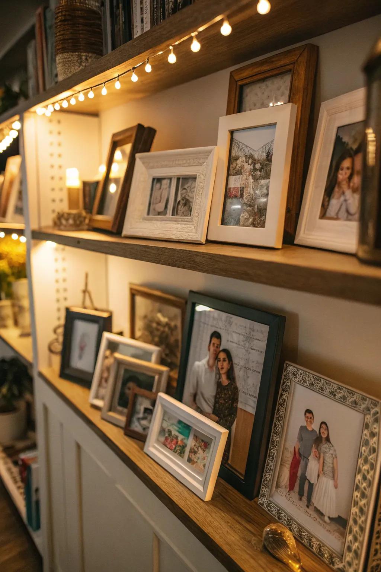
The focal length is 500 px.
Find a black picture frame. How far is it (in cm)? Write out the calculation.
Pixel: (263, 392)
Edge pixels: (231, 303), (256, 495)
Size in pixels = sqrt((256 - 231)^2 + (495 - 303)^2) = 194 px
True size ≈ 33.5 cm
Depth = focal length * true size / size in pixels = 500 * 33.5 / 194 = 86.3 cm
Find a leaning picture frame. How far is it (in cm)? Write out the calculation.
Pixel: (186, 444)
Edge pixels: (157, 395), (213, 489)
Size in pixels = sqrt((213 - 157)^2 + (489 - 395)^2) = 109 px
True size ≈ 20.2 cm
Depth = focal length * true size / size in pixels = 500 * 20.2 / 109 = 92.7 cm
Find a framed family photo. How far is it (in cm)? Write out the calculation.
Pixel: (233, 379)
Edge pixels: (221, 300), (250, 498)
Size in pixels = sqrt((250 - 221)^2 + (498 - 300)^2) = 200 px
True size ≈ 36.6 cm
Depth = focal length * true size / size in pixels = 500 * 36.6 / 200 = 91.5 cm
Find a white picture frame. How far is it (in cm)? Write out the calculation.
Pixel: (320, 175)
Edge pixels: (320, 247), (339, 95)
Size in pixels = sqrt((339 - 320)^2 + (247 - 95)^2) = 153 px
True size ≈ 23.7 cm
Depth = focal length * true size / size in pixels = 500 * 23.7 / 153 = 77.5 cm
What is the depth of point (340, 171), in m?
0.758
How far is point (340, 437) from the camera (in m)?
0.760
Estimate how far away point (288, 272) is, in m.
0.654
